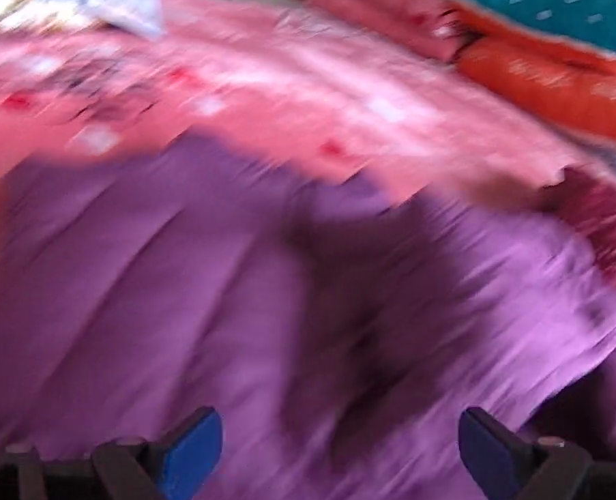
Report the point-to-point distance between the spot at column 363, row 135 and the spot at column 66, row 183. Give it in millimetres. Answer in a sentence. The actual distance between the spot at column 363, row 135 and the spot at column 66, row 183 is close to 457 mm.
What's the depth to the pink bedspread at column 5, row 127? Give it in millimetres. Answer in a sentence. The pink bedspread at column 5, row 127 sits 417 mm from the camera.
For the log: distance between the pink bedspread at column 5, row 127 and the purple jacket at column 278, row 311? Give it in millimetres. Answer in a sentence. The 3D distance between the pink bedspread at column 5, row 127 and the purple jacket at column 278, row 311 comes to 346 mm.
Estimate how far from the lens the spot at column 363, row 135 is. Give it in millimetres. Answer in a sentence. From the lens, the spot at column 363, row 135 is about 672 mm away.
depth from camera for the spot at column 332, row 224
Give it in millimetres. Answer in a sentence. Measured from the camera, the spot at column 332, row 224 is 379 mm away.
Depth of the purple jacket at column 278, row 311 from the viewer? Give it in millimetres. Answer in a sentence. The purple jacket at column 278, row 311 lies at roughly 270 mm from the camera.
